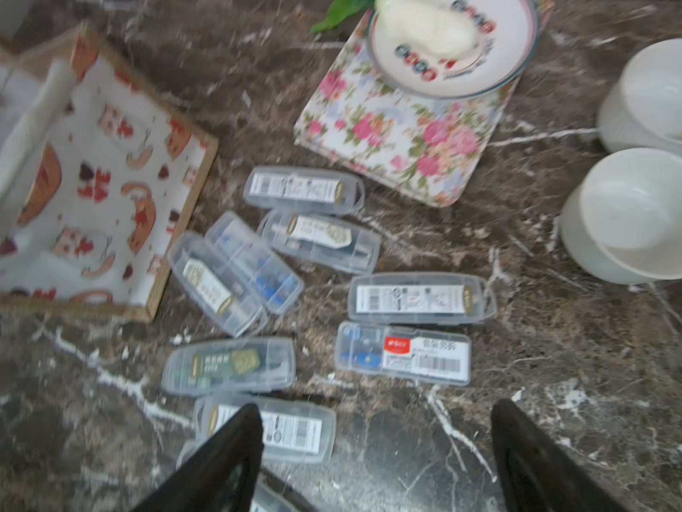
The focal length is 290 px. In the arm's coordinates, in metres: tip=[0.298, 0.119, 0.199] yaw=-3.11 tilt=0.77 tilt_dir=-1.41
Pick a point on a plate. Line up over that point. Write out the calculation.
Plate: at (507, 22)
Spot straight below the gripper: (402, 374)
Error right in the picture ≈ 0.132 m
Error up in the picture ≈ 0.366 m
Picture right, in the arm's axes = (cos(yaw), sin(yaw)) = (cos(-3.11), sin(-3.11)) = (-1.000, -0.032)
Picture up, in the arm's axes = (-sin(yaw), cos(yaw)) = (0.032, -1.000)
Move = error right * picture right + error up * picture up = 0.132 * (-1.000, -0.032) + 0.366 * (0.032, -1.000) = (-0.120, -0.370) m
Goal = tip + move = (0.298, 0.119) + (-0.120, -0.370) = (0.178, -0.251) m
Distance to move = sqrt((-0.120)^2 + (-0.370)^2) = 0.389 m
Lined up already (within 0.02 m)? 0.389 >= 0.02, so no
